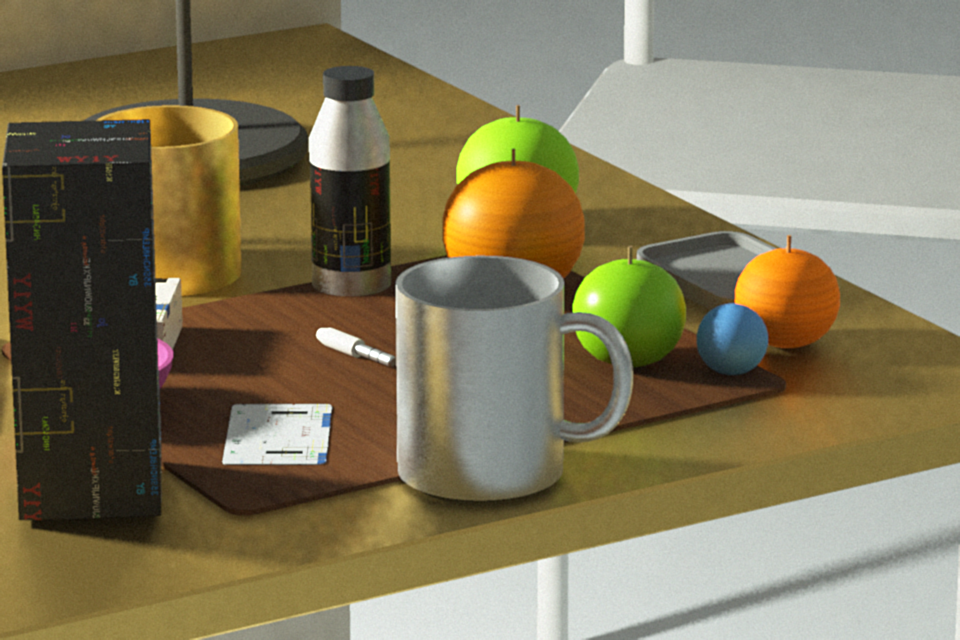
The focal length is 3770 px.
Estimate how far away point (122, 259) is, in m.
1.865
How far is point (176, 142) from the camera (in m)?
2.293
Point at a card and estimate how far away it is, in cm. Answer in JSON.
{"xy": [277, 434], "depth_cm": 201.7}
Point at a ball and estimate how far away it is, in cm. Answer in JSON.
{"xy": [732, 339], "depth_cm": 207.9}
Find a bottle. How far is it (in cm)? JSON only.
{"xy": [350, 188], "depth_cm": 220.5}
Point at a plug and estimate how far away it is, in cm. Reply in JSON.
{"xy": [353, 346], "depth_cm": 212.6}
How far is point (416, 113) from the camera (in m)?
2.591
